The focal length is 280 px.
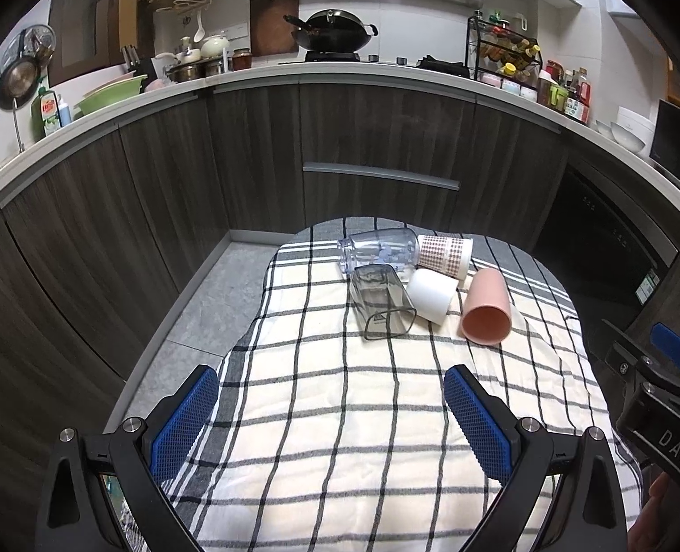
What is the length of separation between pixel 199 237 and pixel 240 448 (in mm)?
960

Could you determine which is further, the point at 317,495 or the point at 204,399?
the point at 317,495

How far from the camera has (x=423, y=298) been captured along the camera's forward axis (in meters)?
0.349

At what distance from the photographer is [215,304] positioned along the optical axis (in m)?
1.018

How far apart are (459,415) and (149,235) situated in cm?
91.8

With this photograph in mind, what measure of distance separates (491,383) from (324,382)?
22.0cm

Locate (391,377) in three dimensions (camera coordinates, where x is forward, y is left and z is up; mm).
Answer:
(314, -63, -123)

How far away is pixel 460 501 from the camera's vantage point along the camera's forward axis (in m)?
0.192

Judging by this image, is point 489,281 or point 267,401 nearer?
point 267,401

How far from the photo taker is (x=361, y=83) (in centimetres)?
73.0

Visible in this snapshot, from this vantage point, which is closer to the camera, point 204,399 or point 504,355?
point 204,399

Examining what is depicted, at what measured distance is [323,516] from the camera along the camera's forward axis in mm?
188

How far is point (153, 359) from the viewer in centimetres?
79.8

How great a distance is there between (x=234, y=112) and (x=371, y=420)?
106.2cm

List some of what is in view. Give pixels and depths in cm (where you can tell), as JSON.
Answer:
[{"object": "floor", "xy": [209, 299], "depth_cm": 103.7}, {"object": "smoky square cup", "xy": [381, 307], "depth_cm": 32.6}, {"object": "dotted paper cup", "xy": [446, 255], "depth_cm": 41.6}, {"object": "white cup", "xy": [431, 295], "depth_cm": 34.5}, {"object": "pink cup", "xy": [487, 307]}, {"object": "checked cloth", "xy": [334, 410], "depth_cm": 27.9}]

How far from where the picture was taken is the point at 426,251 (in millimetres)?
433

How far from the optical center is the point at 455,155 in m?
0.843

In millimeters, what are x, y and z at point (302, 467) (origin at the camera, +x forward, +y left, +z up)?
(228, 37, -194)
